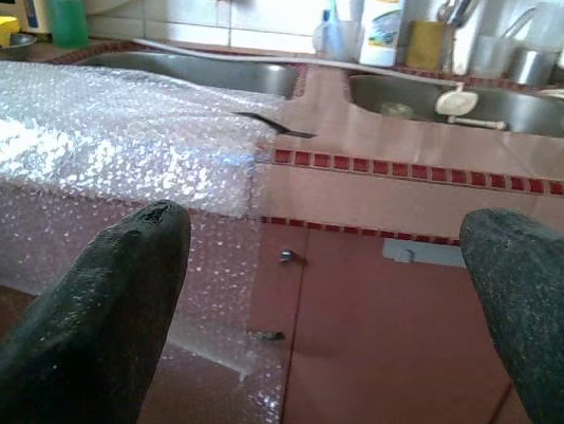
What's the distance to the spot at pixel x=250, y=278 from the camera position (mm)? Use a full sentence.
The camera sees the spot at pixel x=250, y=278 at a depth of 437 millimetres.

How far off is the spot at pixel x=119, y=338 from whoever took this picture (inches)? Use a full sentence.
Seen from the camera, the spot at pixel x=119, y=338 lies at a depth of 2.6 inches.

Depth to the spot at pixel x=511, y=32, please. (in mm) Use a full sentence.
In camera coordinates, the spot at pixel x=511, y=32 has a depth of 790 millimetres.

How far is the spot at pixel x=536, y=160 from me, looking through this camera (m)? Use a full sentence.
From the viewpoint of this photo, the spot at pixel x=536, y=160 is 0.440 metres away.

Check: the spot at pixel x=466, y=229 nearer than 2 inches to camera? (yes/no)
no

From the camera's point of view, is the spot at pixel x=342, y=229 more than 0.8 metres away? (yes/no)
no

